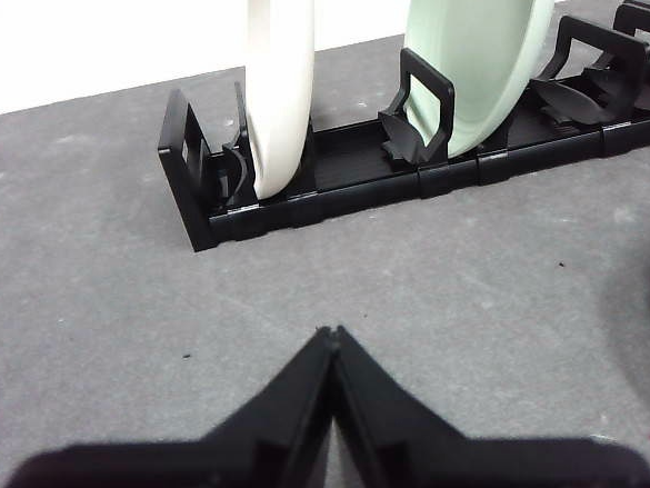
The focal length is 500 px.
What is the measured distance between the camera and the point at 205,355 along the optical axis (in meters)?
0.278

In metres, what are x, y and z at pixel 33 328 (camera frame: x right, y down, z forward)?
(-0.180, 0.052, 0.316)

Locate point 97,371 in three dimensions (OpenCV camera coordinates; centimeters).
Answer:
(-12.5, 7.0, 28.0)

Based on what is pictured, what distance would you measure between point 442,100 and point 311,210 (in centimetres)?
11.9

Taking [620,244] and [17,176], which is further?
[17,176]

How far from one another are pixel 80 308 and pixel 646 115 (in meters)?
0.425

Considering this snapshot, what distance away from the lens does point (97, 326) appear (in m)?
0.310

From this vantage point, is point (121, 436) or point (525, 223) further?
point (525, 223)

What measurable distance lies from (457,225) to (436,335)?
100 millimetres

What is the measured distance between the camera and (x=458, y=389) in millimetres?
238

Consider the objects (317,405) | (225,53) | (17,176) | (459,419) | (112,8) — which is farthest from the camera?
(225,53)

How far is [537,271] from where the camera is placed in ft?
0.959

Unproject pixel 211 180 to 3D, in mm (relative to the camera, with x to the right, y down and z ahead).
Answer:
(-90, -50, 400)

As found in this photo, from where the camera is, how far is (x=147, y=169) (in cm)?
47.8

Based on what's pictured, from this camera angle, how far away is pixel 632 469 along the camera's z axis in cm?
5.2

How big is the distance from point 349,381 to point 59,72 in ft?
2.380

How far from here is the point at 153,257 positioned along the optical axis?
0.360 m

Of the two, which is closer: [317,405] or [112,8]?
[317,405]

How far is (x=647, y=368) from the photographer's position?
23.1 centimetres

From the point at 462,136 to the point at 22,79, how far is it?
0.607 metres

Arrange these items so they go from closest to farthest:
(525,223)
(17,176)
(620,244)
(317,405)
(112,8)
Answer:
1. (317,405)
2. (620,244)
3. (525,223)
4. (17,176)
5. (112,8)

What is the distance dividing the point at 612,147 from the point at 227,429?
385 mm

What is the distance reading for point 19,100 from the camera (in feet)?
2.249
